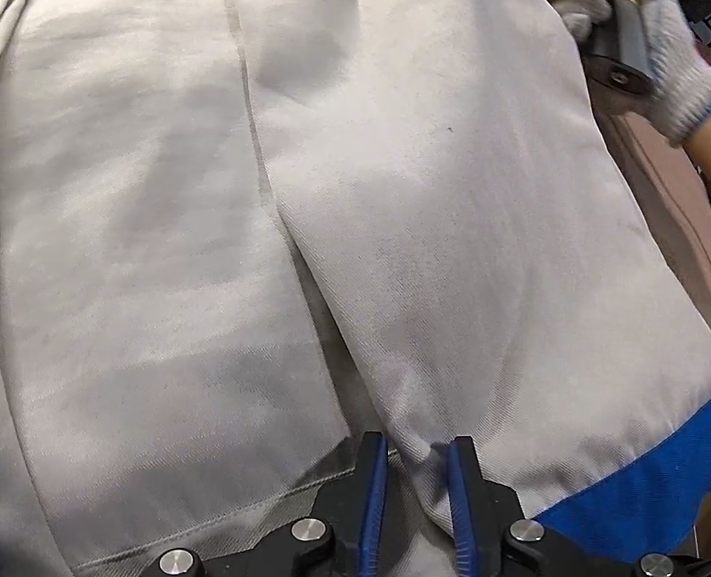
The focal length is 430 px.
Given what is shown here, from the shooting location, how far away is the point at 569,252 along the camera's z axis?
0.170 meters

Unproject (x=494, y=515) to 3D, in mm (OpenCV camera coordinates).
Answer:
(27, 46, 75)

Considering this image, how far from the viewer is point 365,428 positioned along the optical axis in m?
0.120

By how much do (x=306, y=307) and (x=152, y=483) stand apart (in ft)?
0.217

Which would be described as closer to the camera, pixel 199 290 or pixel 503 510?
pixel 503 510

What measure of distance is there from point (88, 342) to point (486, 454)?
124mm

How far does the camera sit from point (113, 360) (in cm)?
10.3

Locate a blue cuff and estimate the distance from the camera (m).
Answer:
(636, 492), 0.132 m

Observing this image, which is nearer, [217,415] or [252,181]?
[217,415]

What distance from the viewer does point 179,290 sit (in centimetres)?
11.7

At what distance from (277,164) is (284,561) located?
0.386ft

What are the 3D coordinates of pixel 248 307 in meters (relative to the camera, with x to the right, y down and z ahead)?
(-0.031, 0.005, 0.120)

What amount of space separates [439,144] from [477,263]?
0.046m

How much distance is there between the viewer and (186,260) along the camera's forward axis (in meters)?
0.122

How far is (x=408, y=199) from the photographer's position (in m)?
0.135

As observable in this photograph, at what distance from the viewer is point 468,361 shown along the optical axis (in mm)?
131

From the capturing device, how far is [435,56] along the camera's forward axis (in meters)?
0.162

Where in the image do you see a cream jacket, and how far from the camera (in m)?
(147, 234), 0.123 m

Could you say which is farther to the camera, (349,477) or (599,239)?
(599,239)
